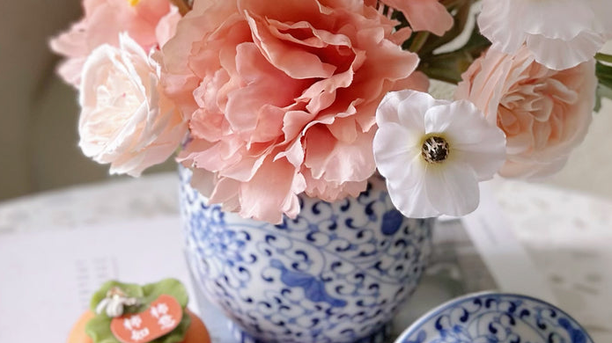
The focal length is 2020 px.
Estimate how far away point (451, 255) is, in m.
1.146
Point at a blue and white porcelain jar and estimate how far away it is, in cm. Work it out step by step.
Position in the image: (307, 273)
Edge pixels: (188, 263), (419, 279)
Size in the image = √((419 - 188)² + (279 - 263)²) = 232 px
Actual size ≈ 11.4 cm
Depth = focal length × actual size / size in the image = 2020 × 11.4 / 232 = 99.3 cm
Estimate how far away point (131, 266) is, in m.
1.170
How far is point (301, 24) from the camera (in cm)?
88.8
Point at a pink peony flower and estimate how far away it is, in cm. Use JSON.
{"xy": [279, 84], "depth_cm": 89.2}
